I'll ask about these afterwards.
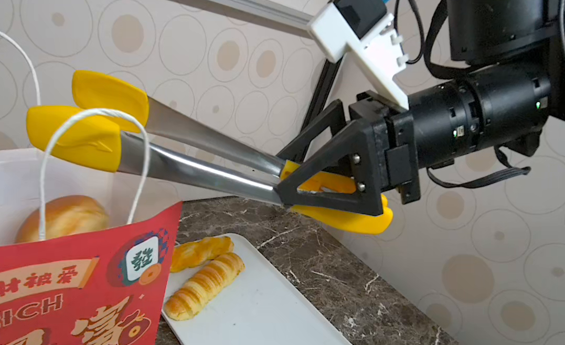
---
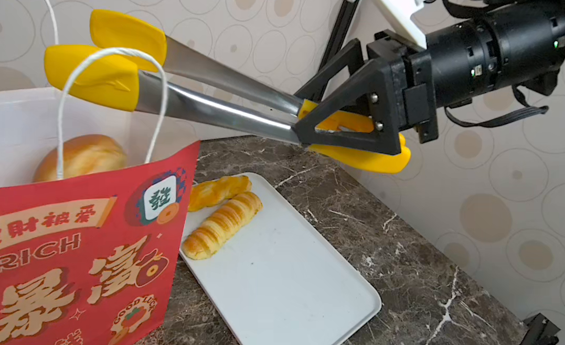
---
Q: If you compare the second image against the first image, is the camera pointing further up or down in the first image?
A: up
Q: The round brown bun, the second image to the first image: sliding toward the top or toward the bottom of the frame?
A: toward the bottom
